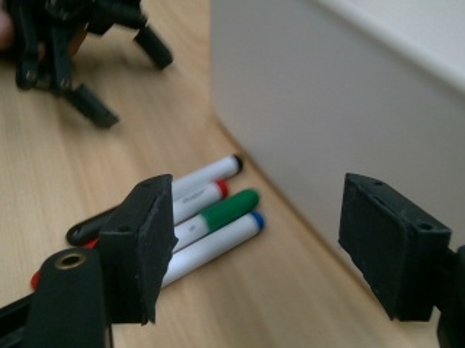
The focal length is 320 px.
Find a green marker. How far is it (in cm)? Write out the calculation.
Location: (231, 208)
Edge pixels: (207, 207), (218, 228)
Size in the image = √((218 - 207)² + (228 - 207)²) = 24 px
Real size ≈ 1.6 cm
Depth = focal length · real size / size in the image = 320 · 1.6 / 24 = 21.3 cm
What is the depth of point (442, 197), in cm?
12.3
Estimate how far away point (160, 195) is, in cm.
8.6
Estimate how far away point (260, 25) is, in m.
0.165
